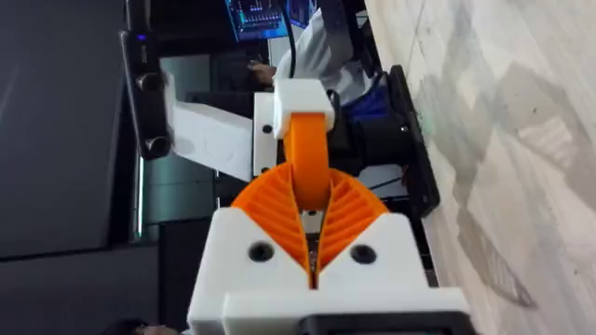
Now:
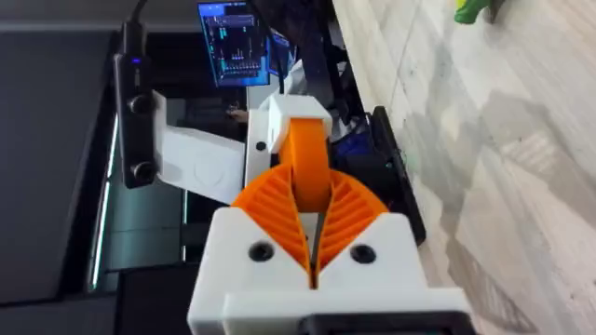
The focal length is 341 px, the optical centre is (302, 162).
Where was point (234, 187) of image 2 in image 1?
[244, 164]
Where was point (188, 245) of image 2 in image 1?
[221, 197]
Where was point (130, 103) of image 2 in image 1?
[139, 81]
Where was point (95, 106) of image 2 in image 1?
[121, 66]
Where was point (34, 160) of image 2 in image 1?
[72, 121]
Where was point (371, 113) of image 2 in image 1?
[388, 72]
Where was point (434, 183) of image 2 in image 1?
[449, 150]
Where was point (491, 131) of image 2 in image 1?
[506, 100]
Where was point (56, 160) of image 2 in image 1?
[91, 121]
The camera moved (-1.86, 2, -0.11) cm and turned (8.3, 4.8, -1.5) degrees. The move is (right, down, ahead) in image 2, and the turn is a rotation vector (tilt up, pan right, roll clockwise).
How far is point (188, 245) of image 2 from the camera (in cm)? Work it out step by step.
Match in image 1: (221, 197)
Lens distortion: small
Without the rotation = (221, 197) rotated by (-8.3, -4.8, 1.5) degrees = (186, 247)
Parallax in x = 186 − 188 = -2 px, too small to triangulate
Depth by eye ≈ 368.2 cm
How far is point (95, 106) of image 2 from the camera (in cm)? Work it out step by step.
Match in image 1: (121, 66)
Lens distortion: small
Without the rotation = (121, 66) rotated by (-8.3, -4.8, 1.5) degrees = (91, 109)
Parallax in x = 91 − 95 = -4 px, too small to triangulate
Depth by eye ≈ 227.4 cm
